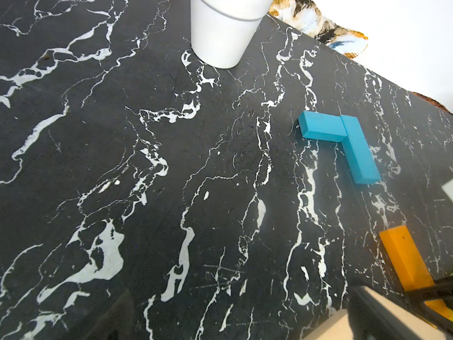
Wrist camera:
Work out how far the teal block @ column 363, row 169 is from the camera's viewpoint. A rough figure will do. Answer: 26 centimetres from the camera.
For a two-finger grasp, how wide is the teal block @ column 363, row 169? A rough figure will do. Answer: I'd say 3 centimetres.
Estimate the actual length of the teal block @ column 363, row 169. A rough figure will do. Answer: Maybe 9 centimetres.
